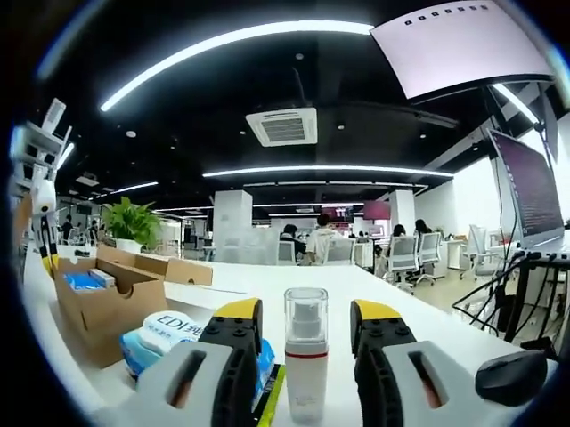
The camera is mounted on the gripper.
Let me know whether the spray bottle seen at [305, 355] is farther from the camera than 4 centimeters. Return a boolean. true
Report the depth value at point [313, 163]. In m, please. 4.085 meters, roughly.
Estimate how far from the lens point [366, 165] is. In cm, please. Estimated at 418.2 centimeters.
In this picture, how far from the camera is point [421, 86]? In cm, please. Close to 33.8 centimeters.
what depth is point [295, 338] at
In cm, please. Estimated at 9.3 centimeters.
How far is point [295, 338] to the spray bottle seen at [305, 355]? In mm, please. Best guess: 13 millimeters.
